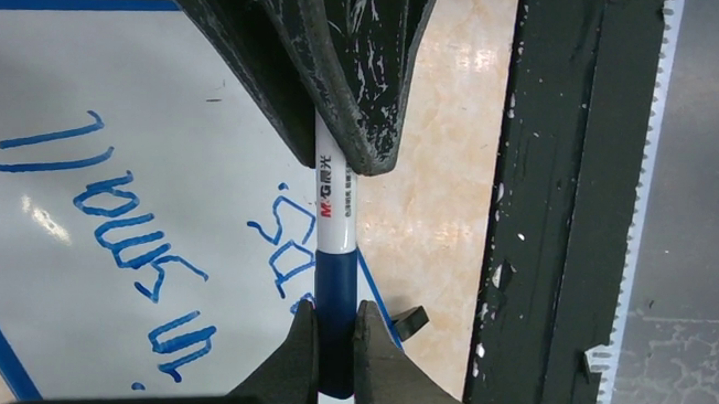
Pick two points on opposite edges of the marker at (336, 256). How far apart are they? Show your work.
True size ≈ 1.0 cm
Opposite edges: (315, 256), (356, 256)
Size in the image = 356 - 315 = 41 px
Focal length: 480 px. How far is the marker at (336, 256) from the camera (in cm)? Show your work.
Distance = focal length · true size / size in the image = 480 · 1.0 / 41 = 11.7 cm
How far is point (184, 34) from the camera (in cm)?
24.5
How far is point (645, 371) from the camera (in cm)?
40.4
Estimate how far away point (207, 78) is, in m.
0.252
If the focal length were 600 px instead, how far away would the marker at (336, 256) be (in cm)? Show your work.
Distance = focal length · true size / size in the image = 600 · 1.0 / 41 = 14.6 cm
